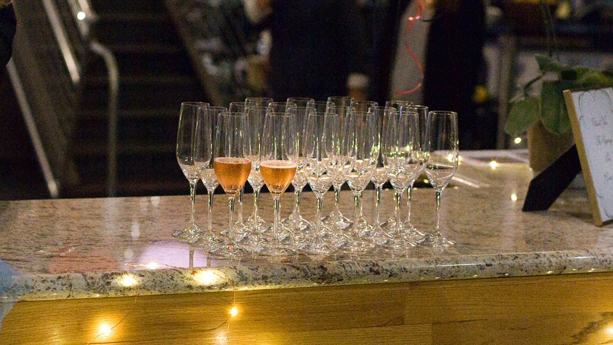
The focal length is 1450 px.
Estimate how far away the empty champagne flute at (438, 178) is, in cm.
239.8
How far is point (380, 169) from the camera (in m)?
2.404
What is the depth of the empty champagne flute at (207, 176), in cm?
230.6
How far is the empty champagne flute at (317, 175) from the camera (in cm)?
231.5
